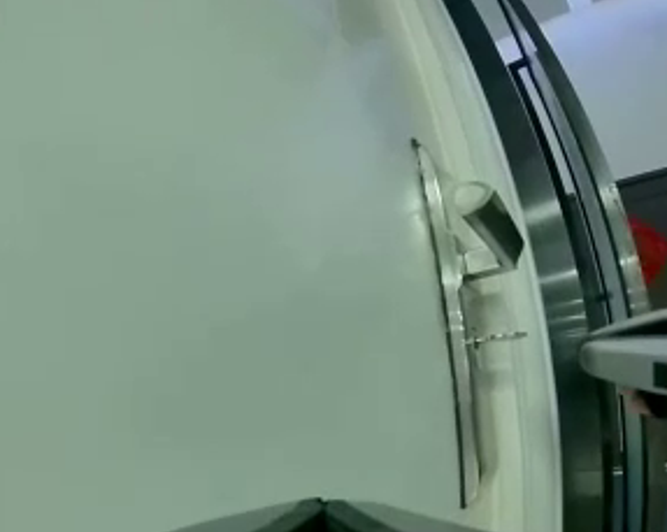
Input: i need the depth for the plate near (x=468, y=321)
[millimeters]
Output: 290 mm
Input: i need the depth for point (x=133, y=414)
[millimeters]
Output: 83 mm
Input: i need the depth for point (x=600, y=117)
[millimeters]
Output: 2875 mm
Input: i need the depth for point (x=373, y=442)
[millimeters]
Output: 166 mm
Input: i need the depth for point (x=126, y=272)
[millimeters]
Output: 95 mm
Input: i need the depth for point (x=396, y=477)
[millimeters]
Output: 173 mm
